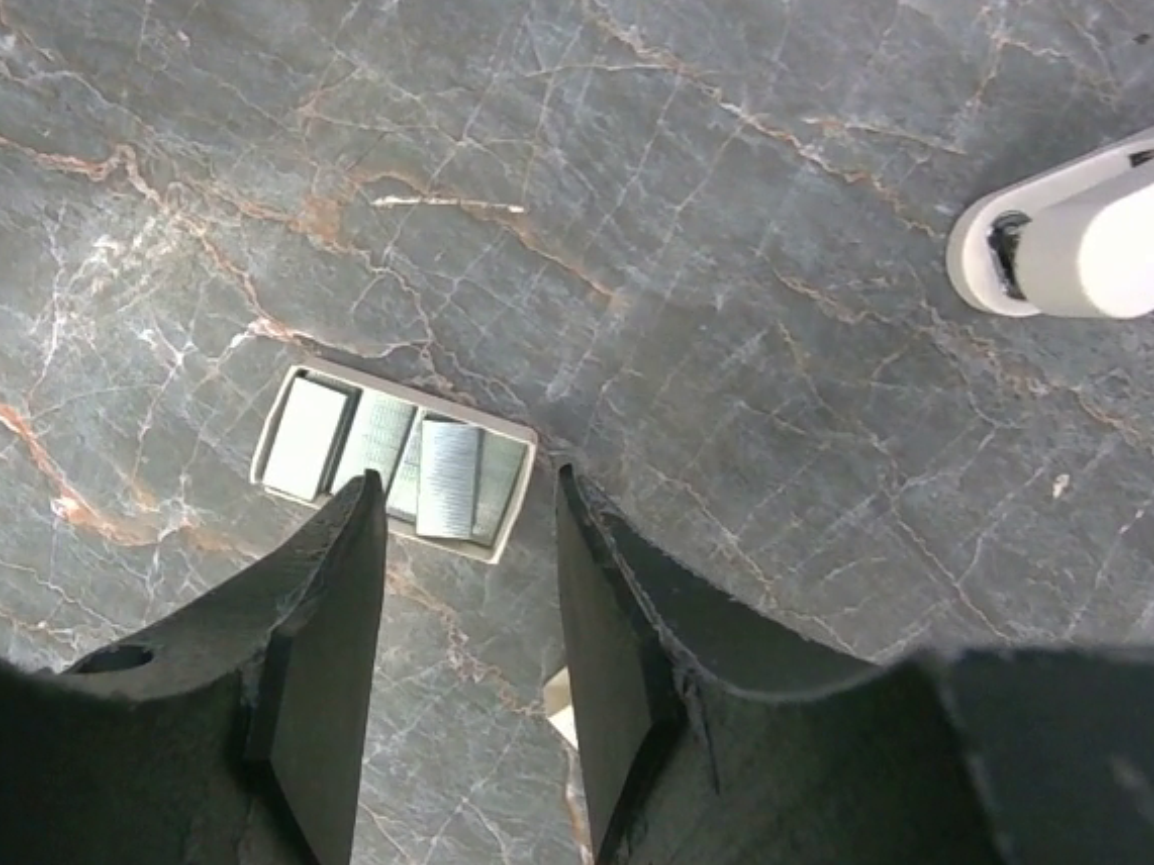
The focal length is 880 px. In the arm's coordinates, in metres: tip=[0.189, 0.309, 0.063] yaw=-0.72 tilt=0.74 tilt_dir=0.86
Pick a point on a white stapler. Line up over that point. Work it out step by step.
White stapler: at (1140, 221)
Where the gripper would land: (474, 445)
Gap right in the image ≈ 0.118 m
Gap up in the image ≈ 0.045 m
Image right, in the arm's axes = (cos(yaw), sin(yaw)) = (cos(-0.72), sin(-0.72)) = (0.752, -0.659)
Image up, in the arm's axes = (-sin(yaw), cos(yaw)) = (0.659, 0.752)
Move = gap right × image right + gap up × image up = 0.118 × (0.752, -0.659) + 0.045 × (0.659, 0.752) = (0.118, -0.044) m
New position = tip + move = (0.189, 0.309) + (0.118, -0.044) = (0.307, 0.265) m
Distance to move = √(0.118² + (-0.044)²) = 0.126 m
Lined up before the move (within 0.02 m)? 0.126 ≥ 0.02, so no
